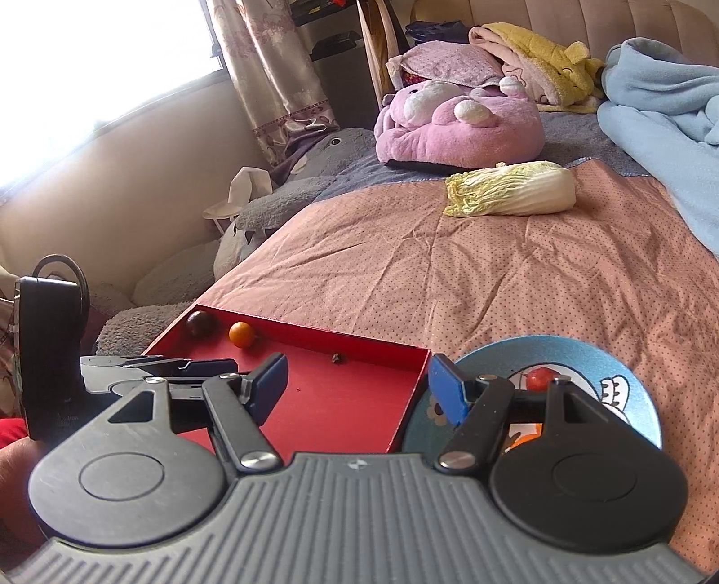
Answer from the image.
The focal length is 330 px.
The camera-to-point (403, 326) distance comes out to 0.36m.
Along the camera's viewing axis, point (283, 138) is 1.55m out.
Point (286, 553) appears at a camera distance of 0.03m.
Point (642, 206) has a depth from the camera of 0.34m.
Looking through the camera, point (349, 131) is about 1.43m away.
